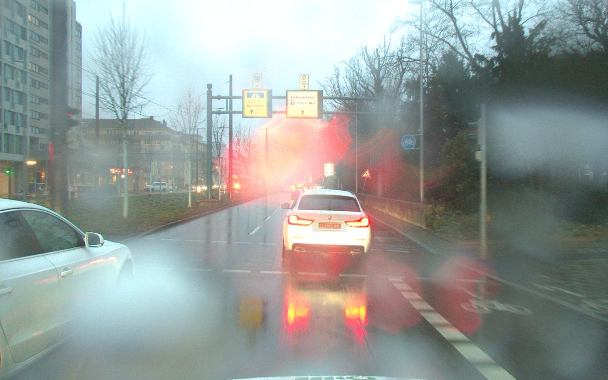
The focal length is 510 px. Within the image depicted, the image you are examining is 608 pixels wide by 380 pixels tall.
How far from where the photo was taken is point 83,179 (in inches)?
3134

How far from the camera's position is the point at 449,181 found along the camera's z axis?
18100 millimetres

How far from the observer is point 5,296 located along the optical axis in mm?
3349

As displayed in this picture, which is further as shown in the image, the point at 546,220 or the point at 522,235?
the point at 546,220

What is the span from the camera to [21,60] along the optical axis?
8.57m

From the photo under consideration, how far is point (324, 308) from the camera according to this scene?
9.53 meters

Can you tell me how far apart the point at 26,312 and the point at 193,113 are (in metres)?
29.4

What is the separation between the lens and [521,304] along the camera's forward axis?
744 centimetres

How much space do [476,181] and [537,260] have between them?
5988mm

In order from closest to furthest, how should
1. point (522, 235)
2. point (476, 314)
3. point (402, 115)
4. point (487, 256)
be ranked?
point (476, 314)
point (487, 256)
point (522, 235)
point (402, 115)

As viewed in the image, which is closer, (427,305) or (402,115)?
(427,305)

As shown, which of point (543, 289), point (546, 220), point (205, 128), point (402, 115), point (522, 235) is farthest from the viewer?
point (205, 128)

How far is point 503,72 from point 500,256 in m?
18.8

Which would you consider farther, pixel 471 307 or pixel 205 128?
pixel 205 128

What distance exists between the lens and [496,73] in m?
28.4

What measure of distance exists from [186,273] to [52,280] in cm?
537

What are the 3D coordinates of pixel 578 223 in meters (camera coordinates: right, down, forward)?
(8.43, 1.10, 15.99)

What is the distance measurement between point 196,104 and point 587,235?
23810 millimetres

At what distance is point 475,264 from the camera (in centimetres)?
1145

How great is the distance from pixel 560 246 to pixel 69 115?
1300cm

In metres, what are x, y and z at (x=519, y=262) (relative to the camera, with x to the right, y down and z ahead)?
(4.66, 1.61, 11.34)

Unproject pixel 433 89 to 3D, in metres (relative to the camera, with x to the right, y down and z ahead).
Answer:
(5.35, -3.98, 21.98)

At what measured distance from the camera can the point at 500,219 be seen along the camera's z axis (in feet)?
53.0
